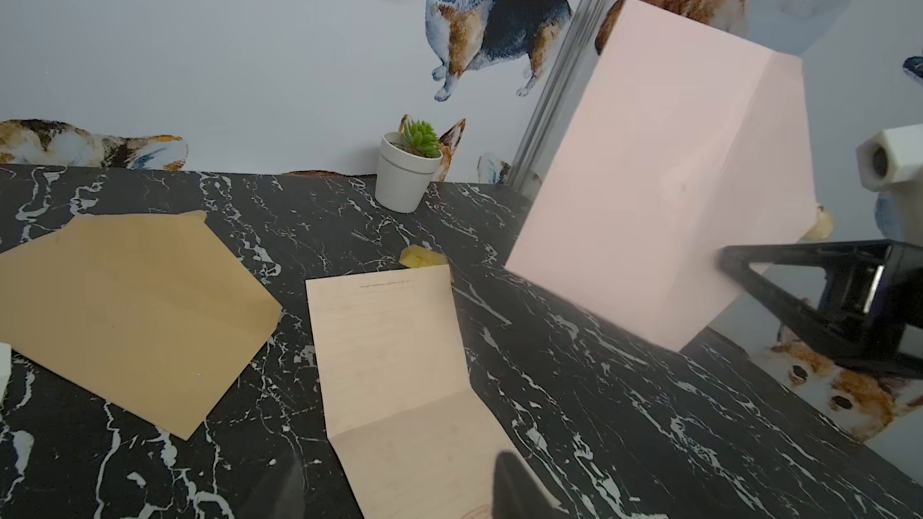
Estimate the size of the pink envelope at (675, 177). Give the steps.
True span ≈ 16.9 cm
Edge pixels: (568, 129), (801, 234)
Apparent span = sqrt((801 - 568)^2 + (234 - 129)^2) = 256 px
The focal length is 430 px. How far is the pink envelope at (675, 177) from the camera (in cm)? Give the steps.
Depth = focal length * true span / apparent span = 430 * 16.9 / 256 = 28.4 cm
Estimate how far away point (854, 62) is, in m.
0.51
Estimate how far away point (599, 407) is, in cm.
40.3
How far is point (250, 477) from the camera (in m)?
0.26
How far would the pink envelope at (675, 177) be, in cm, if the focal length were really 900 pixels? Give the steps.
Depth = focal length * true span / apparent span = 900 * 16.9 / 256 = 59.4 cm
